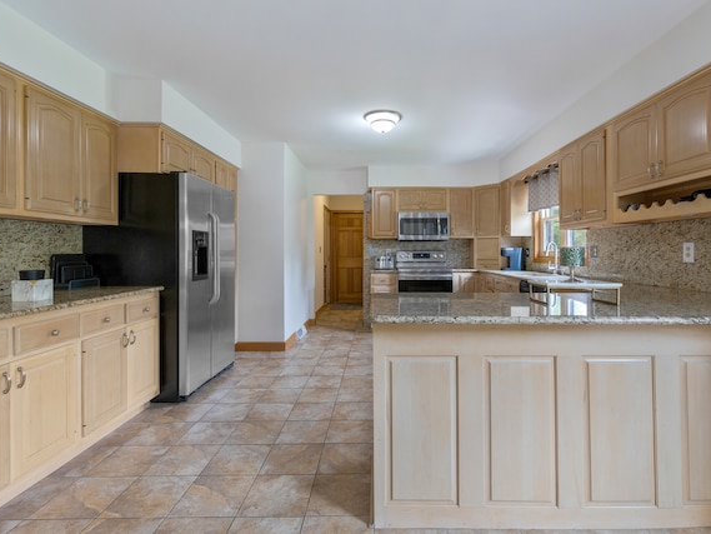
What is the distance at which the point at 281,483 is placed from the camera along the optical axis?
1.88m

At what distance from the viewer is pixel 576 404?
4.91ft

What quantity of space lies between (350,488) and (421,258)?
4050 mm

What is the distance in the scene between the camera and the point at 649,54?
229 cm

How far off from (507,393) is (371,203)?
428 centimetres

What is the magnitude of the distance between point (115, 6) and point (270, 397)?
2.65 metres

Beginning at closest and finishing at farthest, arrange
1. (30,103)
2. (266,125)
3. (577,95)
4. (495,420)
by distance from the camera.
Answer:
(495,420), (30,103), (577,95), (266,125)

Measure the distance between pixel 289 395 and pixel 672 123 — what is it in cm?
308

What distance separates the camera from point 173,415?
268cm

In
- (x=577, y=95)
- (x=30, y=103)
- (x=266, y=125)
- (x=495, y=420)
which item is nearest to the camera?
(x=495, y=420)

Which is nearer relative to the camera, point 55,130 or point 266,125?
point 55,130

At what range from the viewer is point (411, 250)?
5.78 meters

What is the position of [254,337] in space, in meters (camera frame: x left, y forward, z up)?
(1.15, 4.37, -0.80)

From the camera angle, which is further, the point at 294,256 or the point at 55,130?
the point at 294,256

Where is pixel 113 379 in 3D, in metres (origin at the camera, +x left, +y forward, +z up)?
(1.49, 2.37, -0.69)

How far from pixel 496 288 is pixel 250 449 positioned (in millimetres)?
3313

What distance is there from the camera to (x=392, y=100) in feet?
10.3

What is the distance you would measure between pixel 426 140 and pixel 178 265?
291cm

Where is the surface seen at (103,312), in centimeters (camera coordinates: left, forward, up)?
(150, 229, -27)

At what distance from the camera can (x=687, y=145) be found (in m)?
1.98

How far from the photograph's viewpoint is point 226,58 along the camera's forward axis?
249cm

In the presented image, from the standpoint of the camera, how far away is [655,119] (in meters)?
2.23
